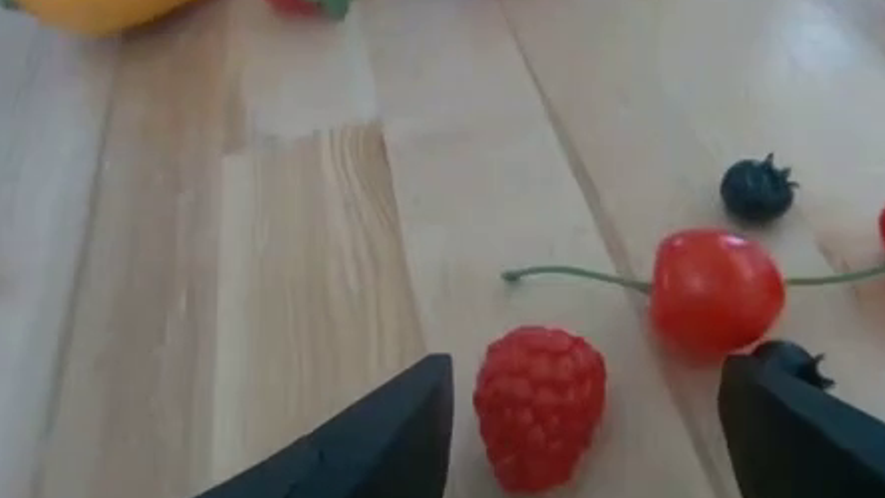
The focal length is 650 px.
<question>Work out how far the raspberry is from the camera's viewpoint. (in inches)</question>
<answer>4.1 in</answer>
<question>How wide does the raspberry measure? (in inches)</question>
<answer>0.9 in</answer>
